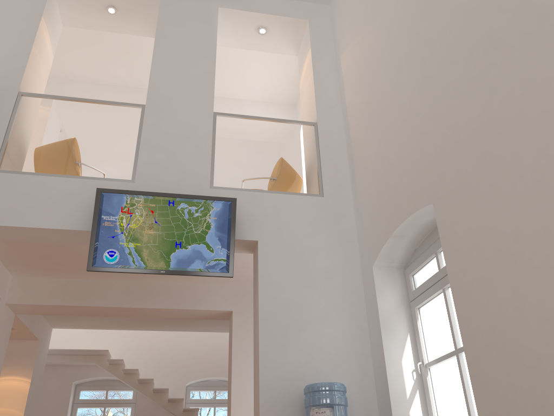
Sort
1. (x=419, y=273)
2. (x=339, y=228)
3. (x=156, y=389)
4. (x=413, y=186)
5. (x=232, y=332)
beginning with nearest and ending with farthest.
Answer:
(x=413, y=186)
(x=419, y=273)
(x=339, y=228)
(x=232, y=332)
(x=156, y=389)

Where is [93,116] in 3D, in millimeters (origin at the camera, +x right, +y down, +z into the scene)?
(-2103, -1044, 5492)

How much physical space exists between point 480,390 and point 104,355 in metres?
8.25

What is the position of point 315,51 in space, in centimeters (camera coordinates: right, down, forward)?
(53, -219, 670)

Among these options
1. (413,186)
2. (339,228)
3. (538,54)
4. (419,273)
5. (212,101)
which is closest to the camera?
(538,54)

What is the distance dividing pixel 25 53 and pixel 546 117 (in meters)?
5.62

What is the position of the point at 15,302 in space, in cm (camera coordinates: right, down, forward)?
(-362, 131, 666)

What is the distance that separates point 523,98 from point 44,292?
647 centimetres

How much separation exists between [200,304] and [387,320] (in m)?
3.38

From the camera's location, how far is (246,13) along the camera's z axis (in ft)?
22.5

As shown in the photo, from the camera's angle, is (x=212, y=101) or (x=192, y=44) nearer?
(x=212, y=101)

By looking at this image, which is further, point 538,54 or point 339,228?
point 339,228

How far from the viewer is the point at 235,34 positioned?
23.6 ft

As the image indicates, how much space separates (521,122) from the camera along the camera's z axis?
2.78m

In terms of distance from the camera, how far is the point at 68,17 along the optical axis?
6847 millimetres

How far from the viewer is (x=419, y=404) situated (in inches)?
168

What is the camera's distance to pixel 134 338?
34.5 ft

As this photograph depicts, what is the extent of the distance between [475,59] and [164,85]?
380 centimetres

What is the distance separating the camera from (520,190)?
2749mm

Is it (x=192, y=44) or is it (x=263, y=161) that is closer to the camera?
(x=263, y=161)

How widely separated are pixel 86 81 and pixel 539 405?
8.31 meters

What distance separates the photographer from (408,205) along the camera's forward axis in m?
4.15

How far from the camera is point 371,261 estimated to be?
4.88 meters
